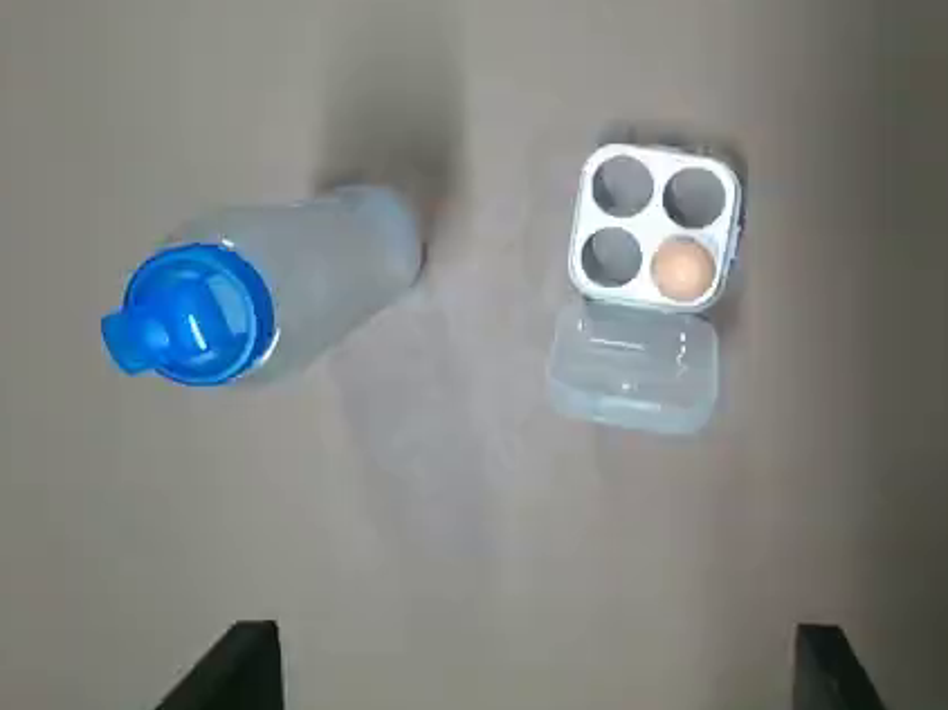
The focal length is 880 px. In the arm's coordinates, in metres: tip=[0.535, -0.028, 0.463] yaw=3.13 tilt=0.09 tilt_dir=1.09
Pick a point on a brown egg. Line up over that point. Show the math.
Brown egg: pixel (684, 268)
Spot straight below the gripper: (614, 296)
Error right in the image ≈ 0.045 m
Error up in the image ≈ 0.021 m
Image right, in the arm's axes = (cos(yaw), sin(yaw)) = (cos(3.13), sin(3.13)) = (-1.000, 0.012)
Image up, in the arm's axes = (-sin(yaw), cos(yaw)) = (-0.012, -1.000)
Move = error right · image right + error up · image up = 0.045 · (-1.000, 0.012) + 0.021 · (-0.012, -1.000) = (-0.045, -0.020) m
Goal = tip + move = (0.535, -0.028) + (-0.045, -0.020) = (0.490, -0.048) m
Distance to move = √((-0.045)² + (-0.020)²) = 0.049 m
Lined up to begin with (within 0.02 m)? 0.049 ≥ 0.02, so no
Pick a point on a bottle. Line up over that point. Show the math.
Bottle: pixel (250, 290)
Spot straight below the gripper: (614, 296)
Error right in the image ≈ -0.154 m
Error up in the image ≈ 0.031 m
Image right, in the arm's axes = (cos(yaw), sin(yaw)) = (cos(3.13), sin(3.13)) = (-1.000, 0.012)
Image up, in the arm's axes = (-sin(yaw), cos(yaw)) = (-0.012, -1.000)
Move = error right · image right + error up · image up = -0.154 · (-1.000, 0.012) + 0.031 · (-0.012, -1.000) = (0.154, -0.033) m
Goal = tip + move = (0.535, -0.028) + (0.154, -0.033) = (0.689, -0.061) m
Distance to move = √(0.154² + (-0.033)²) = 0.157 m
Lined up to begin with (within 0.02 m)? 0.157 ≥ 0.02, so no
